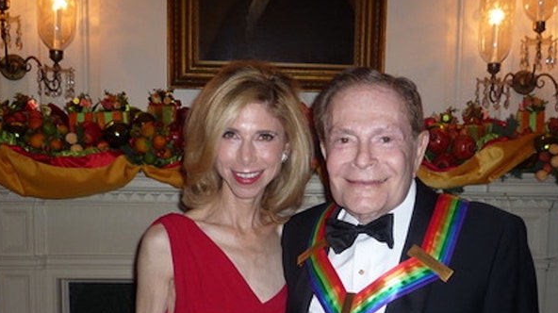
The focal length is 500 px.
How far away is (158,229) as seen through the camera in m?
1.76

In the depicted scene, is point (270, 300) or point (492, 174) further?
point (492, 174)

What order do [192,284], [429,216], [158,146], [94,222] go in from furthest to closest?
[94,222] > [158,146] > [192,284] > [429,216]

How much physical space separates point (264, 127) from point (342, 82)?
0.41 m

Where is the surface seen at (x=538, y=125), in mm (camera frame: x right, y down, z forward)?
(1616, -190, 3024)

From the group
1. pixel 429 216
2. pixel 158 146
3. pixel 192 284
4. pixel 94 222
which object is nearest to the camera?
pixel 429 216

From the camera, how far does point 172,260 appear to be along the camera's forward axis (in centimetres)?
174

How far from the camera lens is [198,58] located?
3497mm

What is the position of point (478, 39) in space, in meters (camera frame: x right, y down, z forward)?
(1.35, -0.80, 3.33)

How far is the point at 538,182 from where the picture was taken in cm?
326

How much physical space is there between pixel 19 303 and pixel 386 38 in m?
3.19

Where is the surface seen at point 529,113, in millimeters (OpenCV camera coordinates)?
(1565, -267, 3044)

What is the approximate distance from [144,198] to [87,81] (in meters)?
0.91

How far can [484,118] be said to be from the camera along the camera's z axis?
324 cm

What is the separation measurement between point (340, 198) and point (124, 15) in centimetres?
268

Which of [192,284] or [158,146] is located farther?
[158,146]

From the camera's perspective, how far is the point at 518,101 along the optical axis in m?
3.50

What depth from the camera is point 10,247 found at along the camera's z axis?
11.3 ft

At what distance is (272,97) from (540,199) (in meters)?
2.45

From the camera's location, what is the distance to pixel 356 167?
4.41ft

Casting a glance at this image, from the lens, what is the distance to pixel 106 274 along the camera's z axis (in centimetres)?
351

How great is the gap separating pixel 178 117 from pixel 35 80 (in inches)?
47.2

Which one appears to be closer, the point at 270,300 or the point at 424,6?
the point at 270,300
